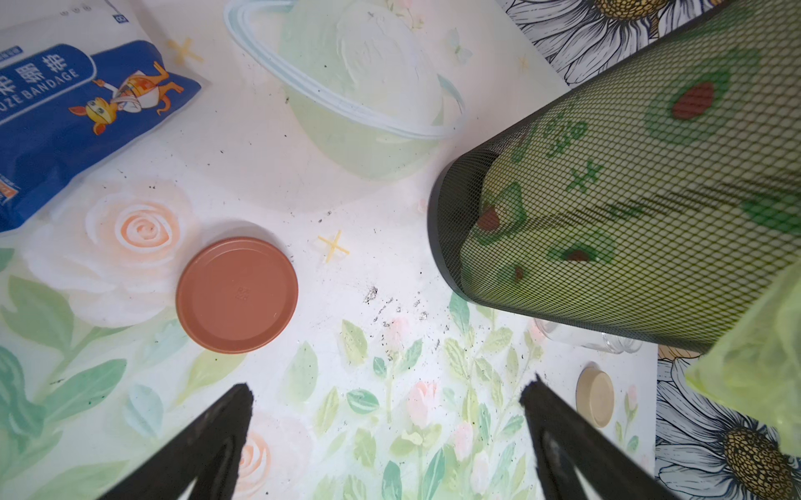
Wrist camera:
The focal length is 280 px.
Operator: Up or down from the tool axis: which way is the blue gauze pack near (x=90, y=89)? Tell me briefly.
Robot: It's up in the gripper's frame.
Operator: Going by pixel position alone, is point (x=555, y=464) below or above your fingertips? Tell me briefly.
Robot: Point (x=555, y=464) appears below the fingertips in the photo.
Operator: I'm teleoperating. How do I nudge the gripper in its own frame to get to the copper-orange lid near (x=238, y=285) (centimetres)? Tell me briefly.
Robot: It's 11.3 cm left, 3.2 cm down and 10.8 cm forward.
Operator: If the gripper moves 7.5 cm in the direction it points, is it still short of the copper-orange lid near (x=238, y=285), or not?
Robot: yep
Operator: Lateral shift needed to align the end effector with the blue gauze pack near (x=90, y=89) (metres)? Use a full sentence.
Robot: The lateral offset of the blue gauze pack near (x=90, y=89) from the gripper fingertips is 0.172 m left.
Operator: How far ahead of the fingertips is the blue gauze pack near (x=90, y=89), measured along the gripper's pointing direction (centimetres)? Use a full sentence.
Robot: Ignoring sideways offset, the blue gauze pack near (x=90, y=89) is ahead of the fingertips along the gripper's axis by 11.8 cm.
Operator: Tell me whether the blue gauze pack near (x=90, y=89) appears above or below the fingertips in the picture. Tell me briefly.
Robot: The blue gauze pack near (x=90, y=89) appears above the fingertips in the picture.
